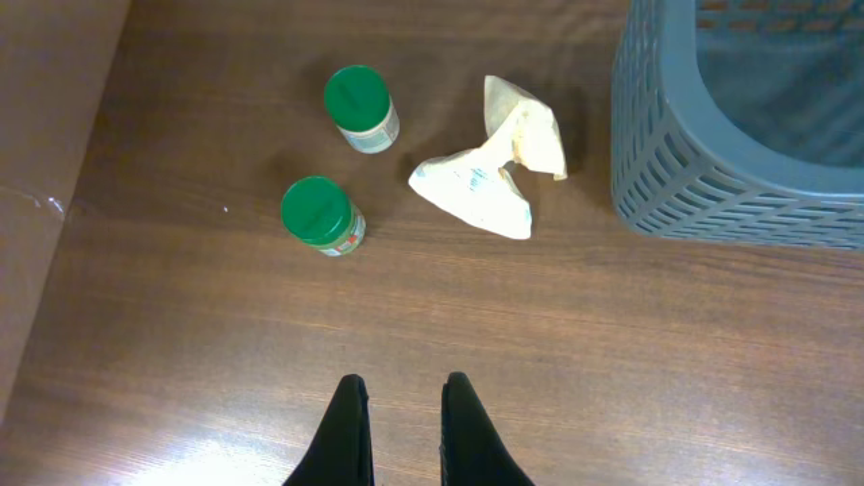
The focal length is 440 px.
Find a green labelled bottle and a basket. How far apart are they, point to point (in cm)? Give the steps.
Green labelled bottle: pixel (321, 218), depth ≈ 42.8 cm
Basket: pixel (739, 73), depth ≈ 47.2 cm
Offset in the image plane ≈ 46.9 cm
Depth offset = 47.2 - 42.8 = 4.4 cm
Distance = √(offset in the image plane² + depth offset²) = √(46.9² + 4.4²) = 47.1 cm
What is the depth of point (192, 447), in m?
0.476
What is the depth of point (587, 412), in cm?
43.8
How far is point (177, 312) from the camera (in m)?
0.513
